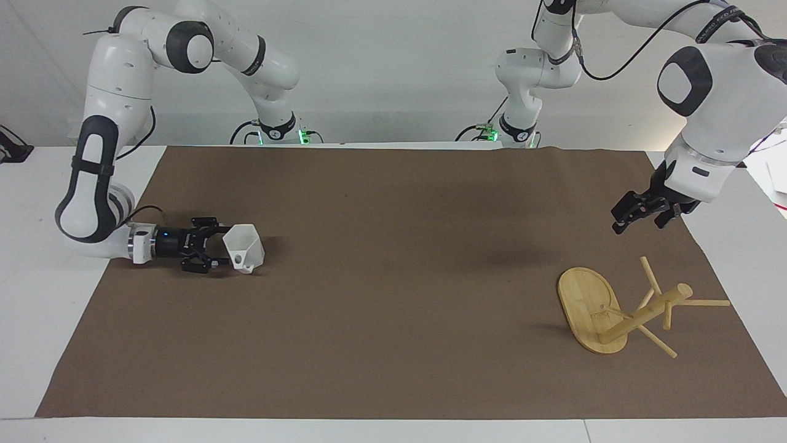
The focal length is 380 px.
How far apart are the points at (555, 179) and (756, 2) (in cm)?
125.0
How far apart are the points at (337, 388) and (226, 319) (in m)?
0.32
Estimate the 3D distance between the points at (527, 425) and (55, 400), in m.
0.98
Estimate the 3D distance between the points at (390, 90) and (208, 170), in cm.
93.7
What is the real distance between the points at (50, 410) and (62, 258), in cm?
38.9
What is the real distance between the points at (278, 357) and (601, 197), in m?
1.00
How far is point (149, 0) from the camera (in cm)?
142.7
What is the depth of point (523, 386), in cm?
82.1
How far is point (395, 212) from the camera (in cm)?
109.9
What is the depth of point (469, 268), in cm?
99.1
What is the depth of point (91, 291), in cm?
92.9
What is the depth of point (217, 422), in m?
0.77
